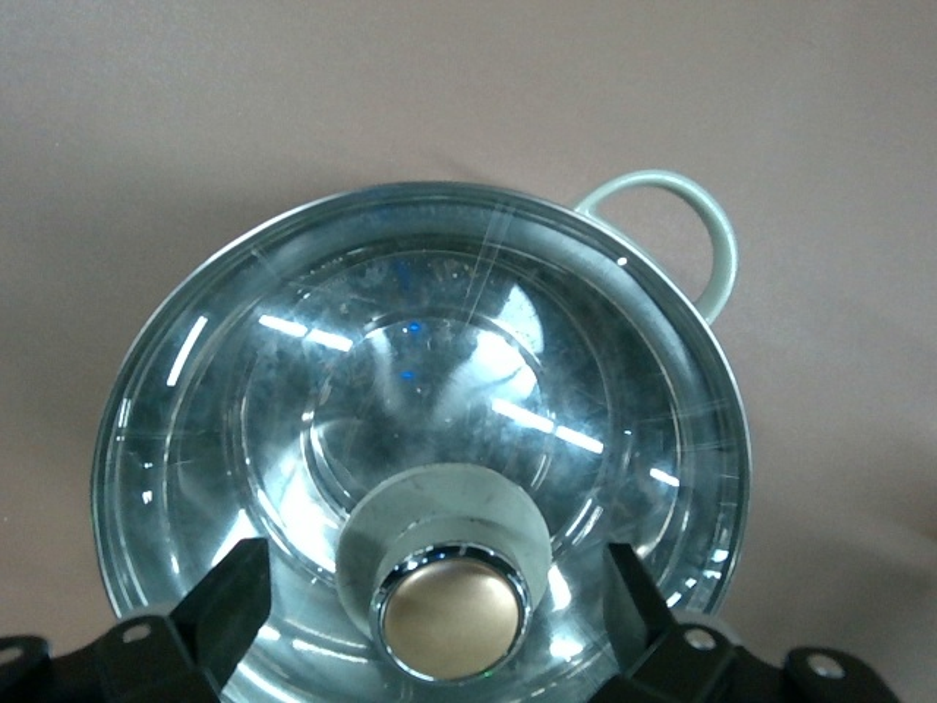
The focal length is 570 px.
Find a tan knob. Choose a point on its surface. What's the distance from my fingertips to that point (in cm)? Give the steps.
Where the fingertips would meet: at (437, 572), depth ≈ 16.4 cm
Tan knob: at (450, 615), depth ≈ 15.3 cm
Forward = object depth - fingertip depth = 15.3 - 16.4 = -1.1 cm
Right of the fingertips ≈ 0.4 cm
Down from the fingertips ≈ 0.8 cm
Straight-line distance = √(forward² + right² + down²) = √((-1.1)² + 0.4² + 0.8²) = 1.4 cm
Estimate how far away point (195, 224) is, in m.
0.304
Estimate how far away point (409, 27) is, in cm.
29.7
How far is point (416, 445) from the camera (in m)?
0.295
